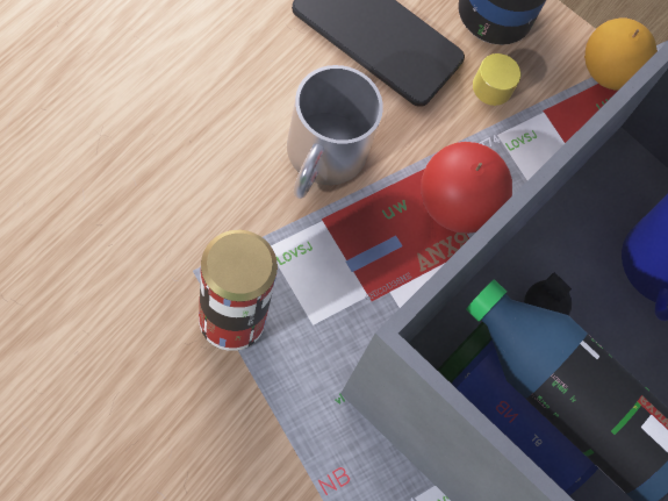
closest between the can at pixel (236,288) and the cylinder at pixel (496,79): the can
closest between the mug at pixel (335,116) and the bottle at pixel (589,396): the bottle
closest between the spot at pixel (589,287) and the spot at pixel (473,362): the spot at pixel (473,362)
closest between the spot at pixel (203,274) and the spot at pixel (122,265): the spot at pixel (203,274)
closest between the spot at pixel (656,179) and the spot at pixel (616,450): the spot at pixel (616,450)
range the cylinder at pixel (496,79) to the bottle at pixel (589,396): 34.3 cm
